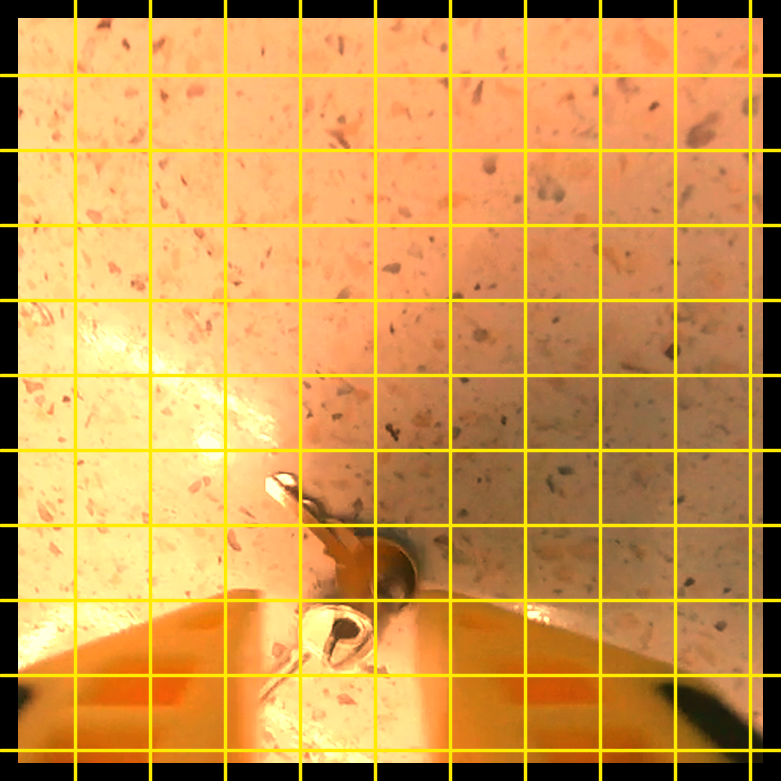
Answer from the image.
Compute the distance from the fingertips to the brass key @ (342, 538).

1.4 centimeters

